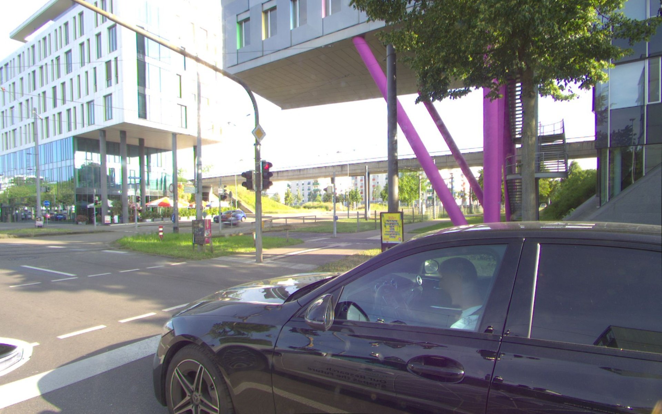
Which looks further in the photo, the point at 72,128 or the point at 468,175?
the point at 72,128

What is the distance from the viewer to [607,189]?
17866 millimetres

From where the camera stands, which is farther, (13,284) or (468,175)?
(468,175)

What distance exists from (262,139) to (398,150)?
13.5 ft

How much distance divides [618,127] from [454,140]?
14882 mm

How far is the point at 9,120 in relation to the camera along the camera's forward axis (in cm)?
5524

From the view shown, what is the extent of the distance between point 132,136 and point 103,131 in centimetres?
429

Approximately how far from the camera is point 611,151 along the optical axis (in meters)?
18.3

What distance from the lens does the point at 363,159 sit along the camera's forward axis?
45244 mm

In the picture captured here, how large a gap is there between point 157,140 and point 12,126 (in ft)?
94.6

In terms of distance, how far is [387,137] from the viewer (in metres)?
10.0

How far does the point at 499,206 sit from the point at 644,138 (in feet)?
22.7

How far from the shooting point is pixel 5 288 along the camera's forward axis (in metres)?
6.69

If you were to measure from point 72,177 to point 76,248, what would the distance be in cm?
3772

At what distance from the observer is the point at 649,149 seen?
698 inches

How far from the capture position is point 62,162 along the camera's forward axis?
4445cm

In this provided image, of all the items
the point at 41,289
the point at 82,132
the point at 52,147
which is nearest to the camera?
the point at 41,289

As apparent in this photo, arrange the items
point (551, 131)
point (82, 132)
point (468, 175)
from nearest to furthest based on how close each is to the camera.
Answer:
point (551, 131) < point (468, 175) < point (82, 132)

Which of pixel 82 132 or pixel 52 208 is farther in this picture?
pixel 52 208

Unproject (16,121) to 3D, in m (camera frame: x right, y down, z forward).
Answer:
(-50.84, -14.28, 54.69)

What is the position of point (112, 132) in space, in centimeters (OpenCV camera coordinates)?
(-2649, -941, 4100)

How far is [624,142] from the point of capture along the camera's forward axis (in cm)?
1655

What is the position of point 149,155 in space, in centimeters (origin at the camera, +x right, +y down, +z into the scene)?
(-2727, -829, 5067)
